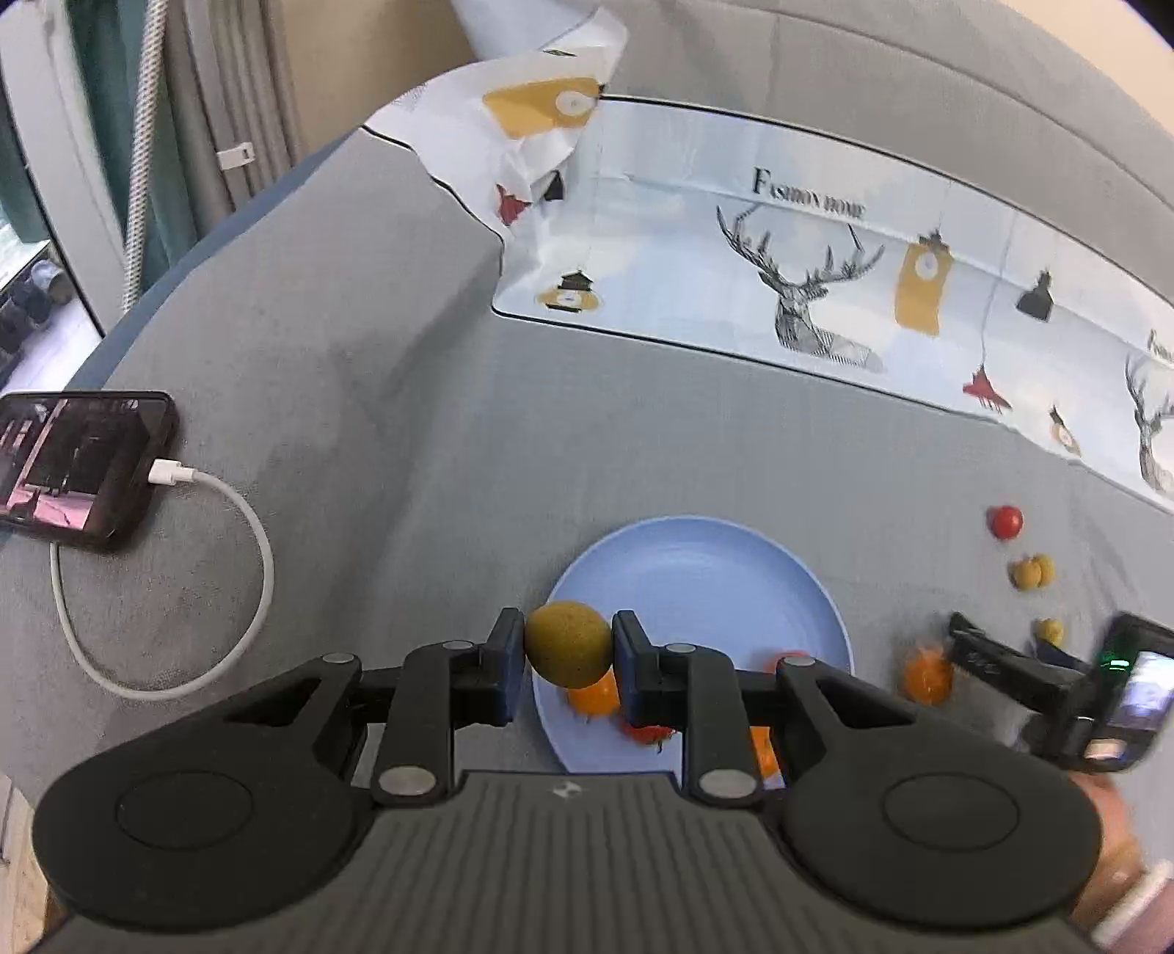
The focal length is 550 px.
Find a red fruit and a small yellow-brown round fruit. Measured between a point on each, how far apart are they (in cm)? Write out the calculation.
Red fruit: pixel (1004, 518), depth ≈ 36.9 cm
Small yellow-brown round fruit: pixel (569, 637), depth ≈ 13.0 cm
Gap in the image plane ≈ 38.1 cm
Depth gap = 36.9 − 13.0 = 23.9 cm
Distance = √(gap in the image plane² + depth gap²) = √(38.1² + 23.9²) = 45.0 cm
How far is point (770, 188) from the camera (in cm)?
47.4
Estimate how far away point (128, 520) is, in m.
0.161
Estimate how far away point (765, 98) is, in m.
0.410
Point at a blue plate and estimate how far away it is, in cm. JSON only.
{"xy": [703, 581], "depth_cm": 33.7}
